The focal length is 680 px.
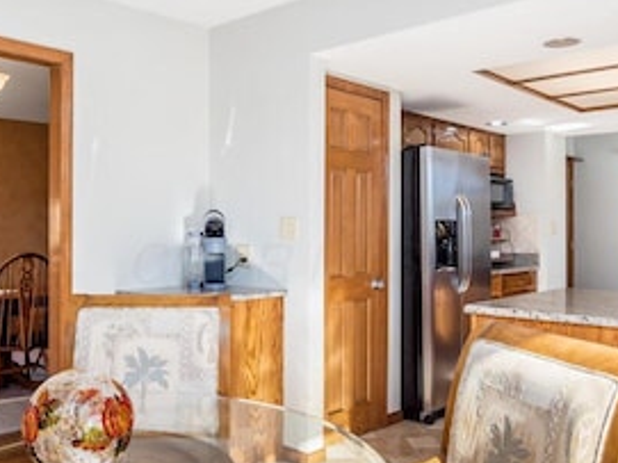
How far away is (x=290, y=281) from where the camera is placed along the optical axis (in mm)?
3384

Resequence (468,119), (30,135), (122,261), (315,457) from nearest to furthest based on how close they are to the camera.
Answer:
1. (315,457)
2. (122,261)
3. (468,119)
4. (30,135)

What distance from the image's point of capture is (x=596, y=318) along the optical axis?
252 centimetres

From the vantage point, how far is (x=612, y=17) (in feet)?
9.07

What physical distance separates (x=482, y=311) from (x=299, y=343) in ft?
3.10

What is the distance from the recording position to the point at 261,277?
138 inches

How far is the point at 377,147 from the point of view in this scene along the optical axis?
4.01 meters

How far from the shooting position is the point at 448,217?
4244 mm

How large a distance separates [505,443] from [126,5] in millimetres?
2850

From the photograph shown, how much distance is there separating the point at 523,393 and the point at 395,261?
2.93 m

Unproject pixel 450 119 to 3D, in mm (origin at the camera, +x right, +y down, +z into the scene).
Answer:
(1041, -822, 5129)

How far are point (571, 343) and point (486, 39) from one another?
2.09 m

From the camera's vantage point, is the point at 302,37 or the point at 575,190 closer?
the point at 302,37

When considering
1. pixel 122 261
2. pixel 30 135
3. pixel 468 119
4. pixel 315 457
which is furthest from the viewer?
pixel 30 135

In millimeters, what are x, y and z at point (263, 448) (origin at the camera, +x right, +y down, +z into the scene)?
(-121, 568, 1742)

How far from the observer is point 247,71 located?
3560 mm

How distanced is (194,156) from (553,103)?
2.52 meters

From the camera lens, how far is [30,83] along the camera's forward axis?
6281 millimetres

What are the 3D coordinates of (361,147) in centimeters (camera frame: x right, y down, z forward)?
(29, -47, 389)

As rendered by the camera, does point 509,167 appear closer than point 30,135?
Yes

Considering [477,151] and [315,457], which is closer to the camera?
[315,457]

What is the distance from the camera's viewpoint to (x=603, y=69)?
3.98 meters

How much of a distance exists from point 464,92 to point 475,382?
3071 millimetres
